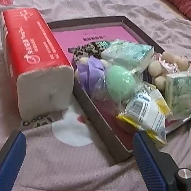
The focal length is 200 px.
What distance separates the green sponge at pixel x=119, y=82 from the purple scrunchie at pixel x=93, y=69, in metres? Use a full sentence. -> The purple scrunchie at pixel x=93, y=69 lies at a distance from the green sponge at pixel x=119, y=82 of about 0.045 m.
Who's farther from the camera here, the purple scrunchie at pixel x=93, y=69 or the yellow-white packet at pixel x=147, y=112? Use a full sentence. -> Checking the purple scrunchie at pixel x=93, y=69 against the yellow-white packet at pixel x=147, y=112, the farther from the camera turns out to be the purple scrunchie.
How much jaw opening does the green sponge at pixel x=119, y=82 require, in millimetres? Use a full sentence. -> Edge to edge, the green sponge at pixel x=119, y=82 spans 41 mm.
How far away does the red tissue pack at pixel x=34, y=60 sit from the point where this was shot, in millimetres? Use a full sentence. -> The red tissue pack at pixel x=34, y=60 has a depth from the camera of 241 mm.
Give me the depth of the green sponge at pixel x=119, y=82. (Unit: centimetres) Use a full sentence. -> The green sponge at pixel x=119, y=82 is at a depth of 27.2 cm.
